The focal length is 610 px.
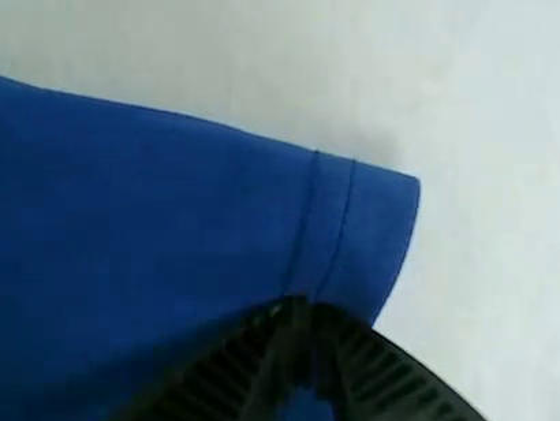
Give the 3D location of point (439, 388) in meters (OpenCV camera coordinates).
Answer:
(0.025, 0.029, 0.096)

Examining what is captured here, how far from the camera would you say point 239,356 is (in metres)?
0.110

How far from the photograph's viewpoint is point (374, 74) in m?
0.122

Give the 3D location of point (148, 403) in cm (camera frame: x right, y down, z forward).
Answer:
(-2.0, 3.0, 9.7)

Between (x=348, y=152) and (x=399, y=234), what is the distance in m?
0.019

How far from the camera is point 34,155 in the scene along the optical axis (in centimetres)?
12.4

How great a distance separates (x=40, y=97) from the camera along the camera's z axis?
0.123 metres

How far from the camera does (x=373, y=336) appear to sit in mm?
111

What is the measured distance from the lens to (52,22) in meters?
0.125

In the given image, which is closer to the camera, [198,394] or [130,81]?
[198,394]

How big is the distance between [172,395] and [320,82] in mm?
65

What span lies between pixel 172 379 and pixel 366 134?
0.059 m

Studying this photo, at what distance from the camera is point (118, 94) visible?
126 millimetres

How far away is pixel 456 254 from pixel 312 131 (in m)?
0.039

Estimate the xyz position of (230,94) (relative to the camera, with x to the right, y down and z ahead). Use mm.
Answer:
(-10, -23, 124)

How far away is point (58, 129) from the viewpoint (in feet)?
0.404

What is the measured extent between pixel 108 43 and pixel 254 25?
0.028 meters

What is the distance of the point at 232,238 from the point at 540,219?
0.063m

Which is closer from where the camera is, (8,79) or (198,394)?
(198,394)

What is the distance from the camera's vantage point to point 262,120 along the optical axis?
12.5 cm
